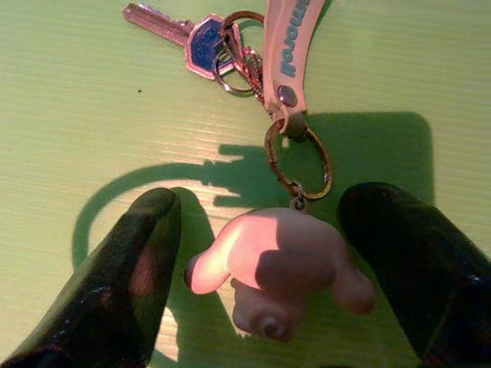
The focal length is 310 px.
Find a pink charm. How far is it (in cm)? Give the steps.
Pixel: (279, 268)
Opposite edges: (254, 210), (295, 327)
Apparent span = √((295 − 254)² + (327 − 210)²) = 124 px
Real span ≈ 3.4 cm
Depth = focal length × real span / apparent span = 310 × 3.4 / 124 = 8.5 cm
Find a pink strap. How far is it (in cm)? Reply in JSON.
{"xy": [286, 38], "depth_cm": 9.6}
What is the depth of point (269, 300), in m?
0.085
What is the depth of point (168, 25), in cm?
10.7
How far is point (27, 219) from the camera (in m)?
0.110
